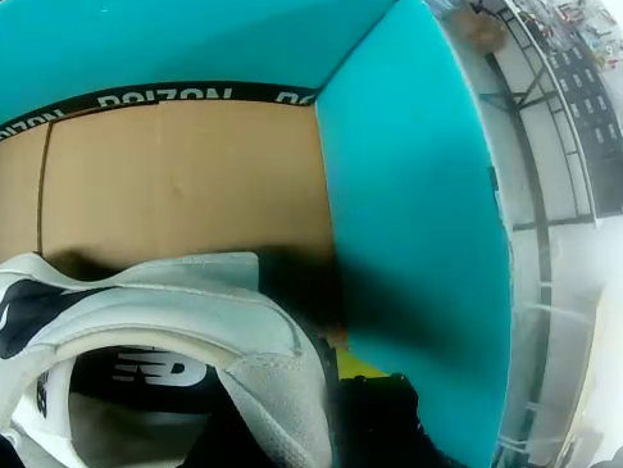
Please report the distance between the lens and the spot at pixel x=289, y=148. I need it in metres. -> ~0.218 m.
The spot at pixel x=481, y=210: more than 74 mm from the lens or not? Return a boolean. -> True
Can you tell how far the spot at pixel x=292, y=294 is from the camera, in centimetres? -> ~20.7 cm.
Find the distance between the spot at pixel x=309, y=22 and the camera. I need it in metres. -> ~0.128 m.
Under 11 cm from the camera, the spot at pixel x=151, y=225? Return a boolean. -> False
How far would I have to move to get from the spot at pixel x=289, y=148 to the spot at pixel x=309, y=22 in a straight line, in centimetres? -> ~10.8 cm.
